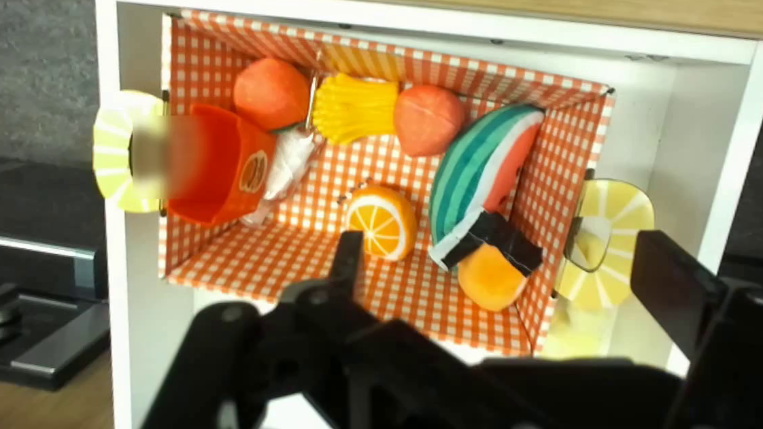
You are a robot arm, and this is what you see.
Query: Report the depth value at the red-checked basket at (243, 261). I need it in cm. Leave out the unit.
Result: 37.1
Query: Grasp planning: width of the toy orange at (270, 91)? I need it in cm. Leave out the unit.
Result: 5.3
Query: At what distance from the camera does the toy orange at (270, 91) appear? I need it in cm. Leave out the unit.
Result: 35.0
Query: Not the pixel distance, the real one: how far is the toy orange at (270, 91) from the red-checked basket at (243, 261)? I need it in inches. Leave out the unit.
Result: 5.0
